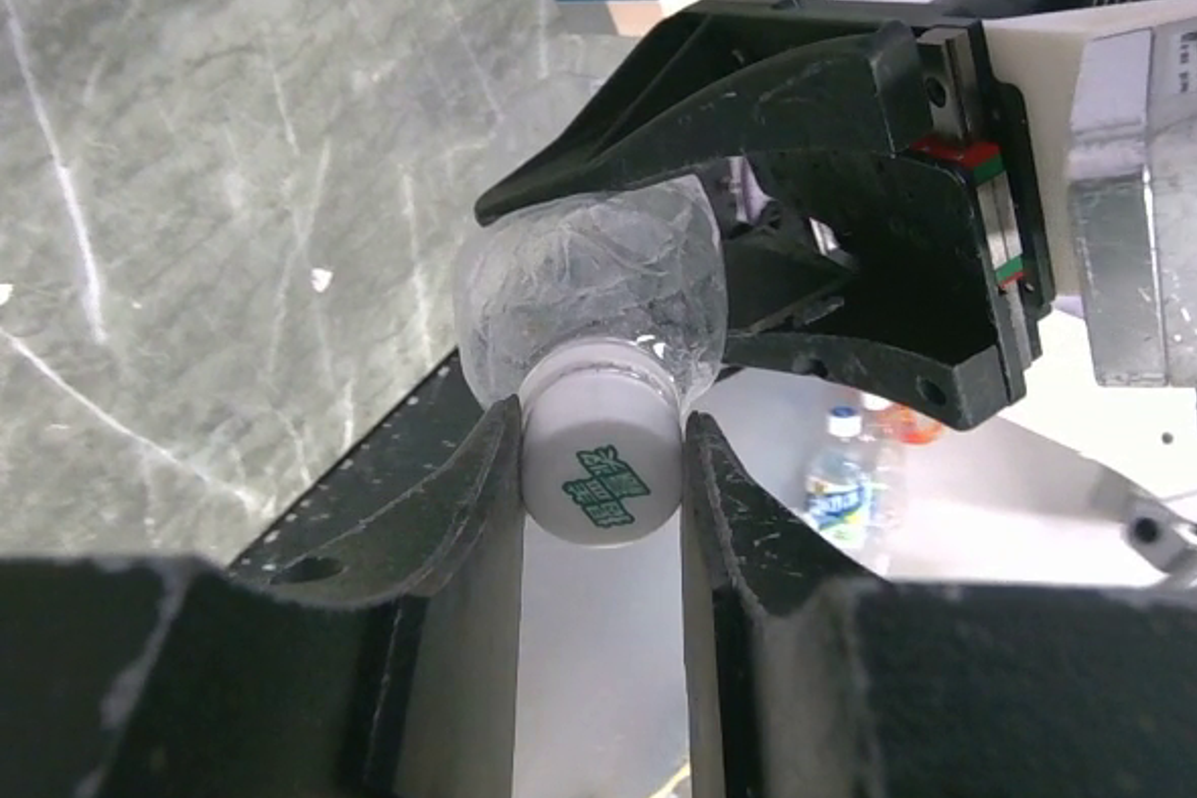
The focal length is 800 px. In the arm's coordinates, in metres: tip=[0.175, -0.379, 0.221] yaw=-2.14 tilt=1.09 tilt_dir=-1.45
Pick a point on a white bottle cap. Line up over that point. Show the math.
White bottle cap: at (601, 403)
Where the gripper would land: (124, 276)
Gap right in the image ≈ -0.012 m, ignoring height (the point only appears right of the landing spot because of the viewpoint)
Gap up in the image ≈ 0.009 m, ignoring height (the point only appears below the landing spot because of the viewpoint)
Image right, in the arm's axes = (cos(yaw), sin(yaw)) = (cos(-2.14), sin(-2.14)) = (-0.539, -0.842)
Image up, in the arm's axes = (-sin(yaw), cos(yaw)) = (0.842, -0.539)
Move = gap right × image right + gap up × image up = -0.012 × (-0.539, -0.842) + 0.009 × (0.842, -0.539) = (0.014, 0.005) m
Goal = tip + move = (0.175, -0.379) + (0.014, 0.005) = (0.189, -0.374) m
Length of the move = √(0.014² + 0.005²) = 0.015 m
Lined up already (within 0.02 m)? 0.015 < 0.02, so yes
